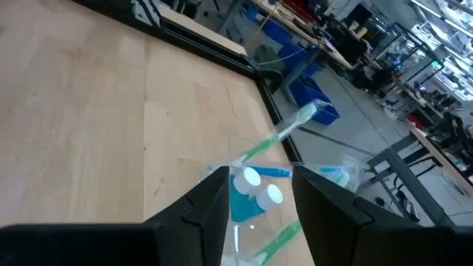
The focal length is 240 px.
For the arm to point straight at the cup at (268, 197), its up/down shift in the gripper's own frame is 9.4 cm down.
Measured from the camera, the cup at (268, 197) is 24.8 cm away.
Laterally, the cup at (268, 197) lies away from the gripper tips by 2.1 cm to the right.
